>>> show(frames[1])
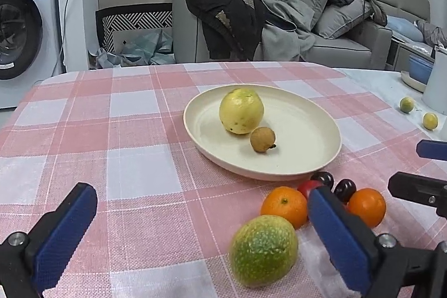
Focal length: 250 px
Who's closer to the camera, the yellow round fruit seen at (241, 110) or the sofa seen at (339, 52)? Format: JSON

{"estimate": "yellow round fruit"}

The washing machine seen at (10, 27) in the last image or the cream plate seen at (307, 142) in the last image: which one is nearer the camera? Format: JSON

{"estimate": "cream plate"}

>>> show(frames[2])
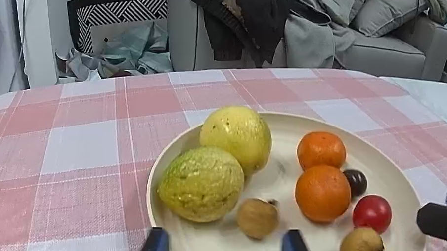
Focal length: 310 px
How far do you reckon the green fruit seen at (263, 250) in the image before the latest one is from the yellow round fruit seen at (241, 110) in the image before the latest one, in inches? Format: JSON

{"estimate_in": 7}

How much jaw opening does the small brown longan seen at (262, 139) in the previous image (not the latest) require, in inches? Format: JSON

{"estimate_in": 1}

